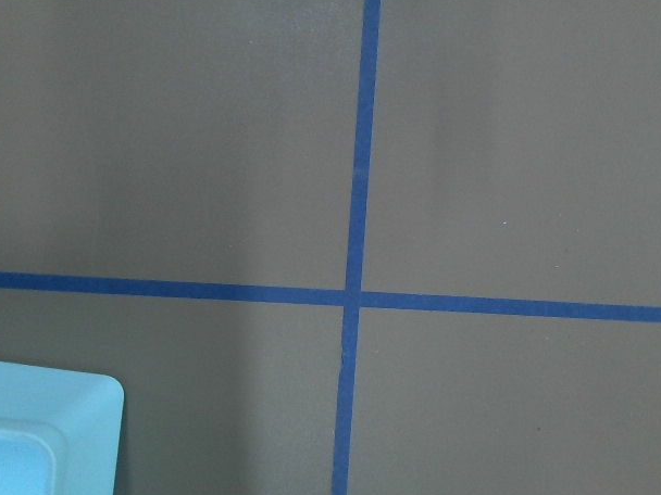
Depth estimate for the spot at pixel <625, 341>, please. Use centimeters. A rough figure will do. Digits only.
32

I'm checking: the spot at pixel <148, 106> further than 40 cm from the camera? Answer yes or no.
No

If you stretched a string from the spot at pixel <38, 135> straight to the spot at pixel <625, 341>, how long would it be? Use centimeters. A rough figure will do. Digits only.
39

How far into the scene is the spot at pixel <630, 12>, counting from the camera? Use centimeters. A rough figure will do. Digits only.
31

